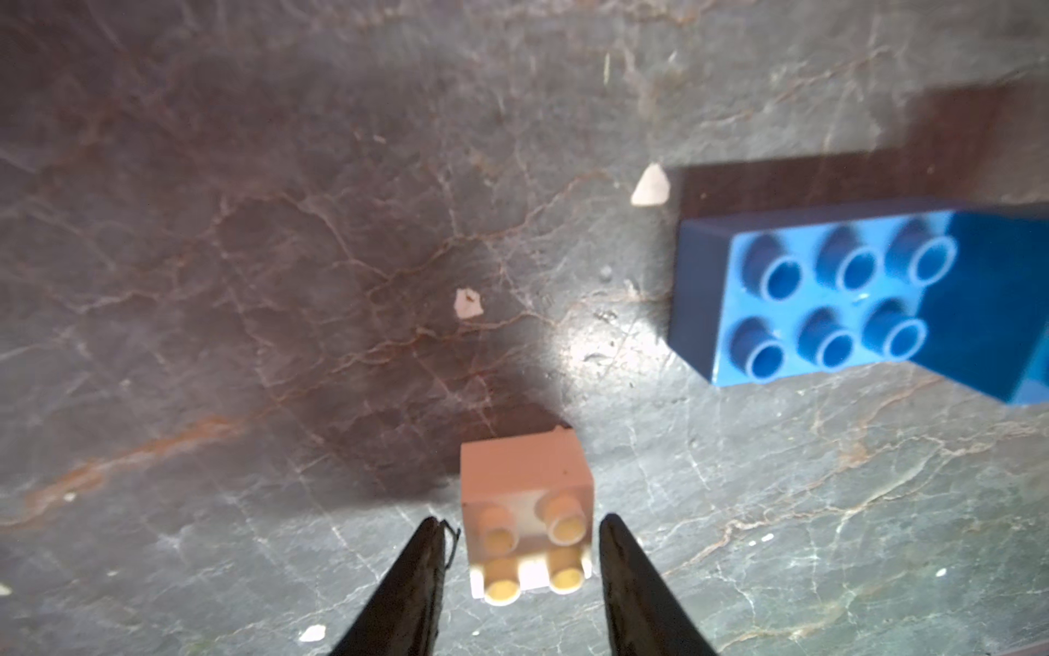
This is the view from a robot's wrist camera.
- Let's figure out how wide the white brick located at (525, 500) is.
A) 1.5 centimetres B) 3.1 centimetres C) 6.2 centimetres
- B)
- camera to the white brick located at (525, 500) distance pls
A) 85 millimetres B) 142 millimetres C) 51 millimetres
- A)
